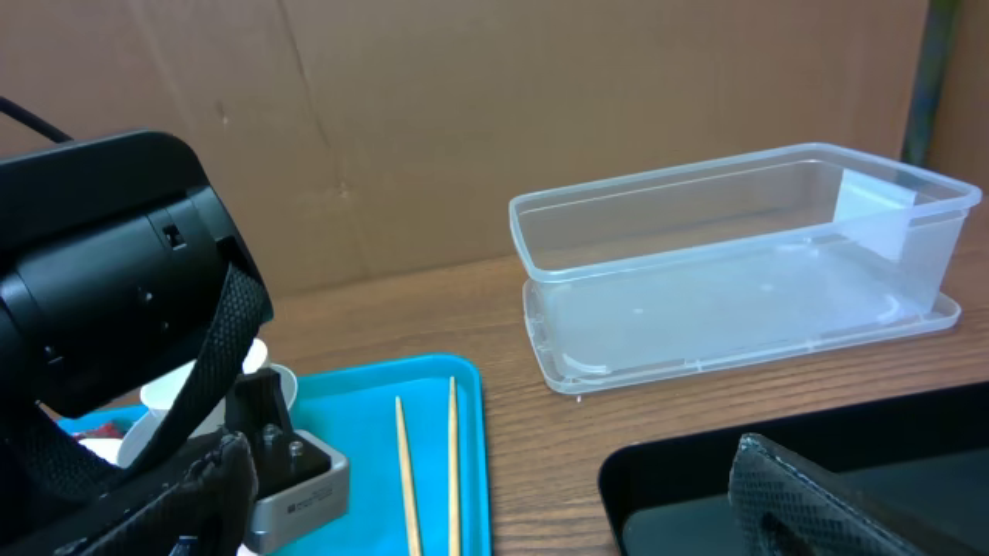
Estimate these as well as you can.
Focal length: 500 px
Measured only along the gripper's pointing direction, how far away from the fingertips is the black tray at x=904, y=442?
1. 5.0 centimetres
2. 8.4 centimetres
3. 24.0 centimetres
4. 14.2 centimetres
4.
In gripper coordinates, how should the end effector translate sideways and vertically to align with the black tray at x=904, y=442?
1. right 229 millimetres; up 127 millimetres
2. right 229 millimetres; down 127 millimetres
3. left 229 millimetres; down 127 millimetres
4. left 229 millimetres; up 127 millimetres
2.
